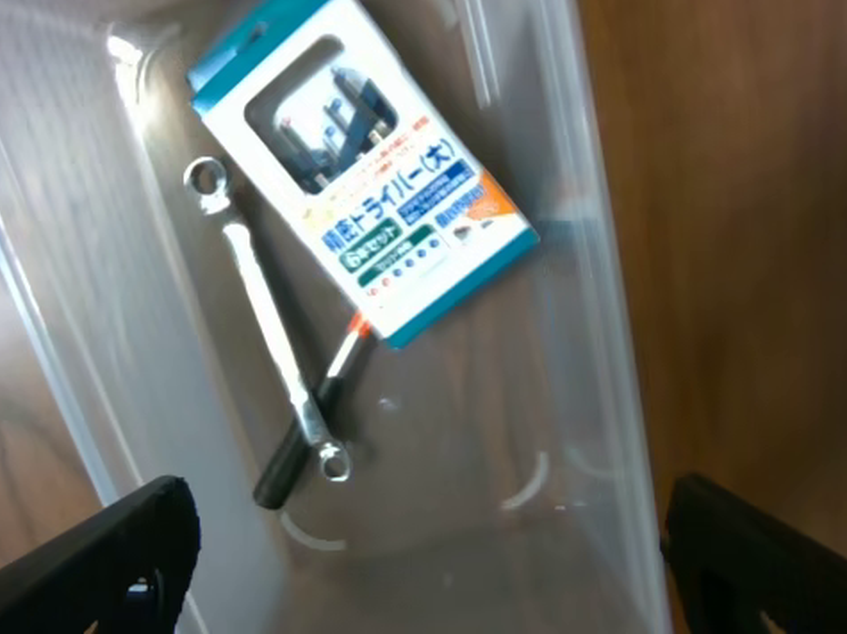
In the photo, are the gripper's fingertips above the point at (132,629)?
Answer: yes
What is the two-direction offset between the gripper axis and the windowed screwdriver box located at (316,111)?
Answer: 42 mm left / 48 mm up
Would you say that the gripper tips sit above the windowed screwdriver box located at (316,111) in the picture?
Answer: no
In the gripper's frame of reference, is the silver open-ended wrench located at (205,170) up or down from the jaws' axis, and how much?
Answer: 20 mm up
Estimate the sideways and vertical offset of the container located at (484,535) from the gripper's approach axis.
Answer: 34 mm right / 177 mm down
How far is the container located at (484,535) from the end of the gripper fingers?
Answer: 248 mm
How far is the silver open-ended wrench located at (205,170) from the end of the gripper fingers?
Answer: 221 mm
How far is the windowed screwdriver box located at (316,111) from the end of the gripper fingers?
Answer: 178 mm
